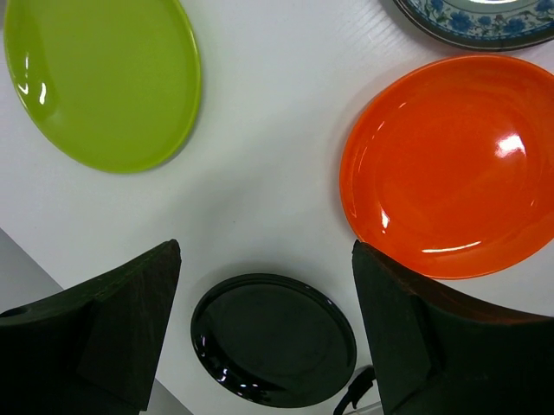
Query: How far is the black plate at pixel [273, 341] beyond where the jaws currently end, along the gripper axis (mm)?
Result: 24 millimeters
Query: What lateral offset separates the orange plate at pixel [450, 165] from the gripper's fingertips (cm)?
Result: Right: 12.3 centimeters
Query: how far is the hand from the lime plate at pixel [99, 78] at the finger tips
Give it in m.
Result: 0.201 meters
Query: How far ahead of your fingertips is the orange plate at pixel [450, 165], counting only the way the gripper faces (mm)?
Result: 86 millimeters
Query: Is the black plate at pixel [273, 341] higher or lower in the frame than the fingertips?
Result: Lower
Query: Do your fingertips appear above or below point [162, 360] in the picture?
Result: Above
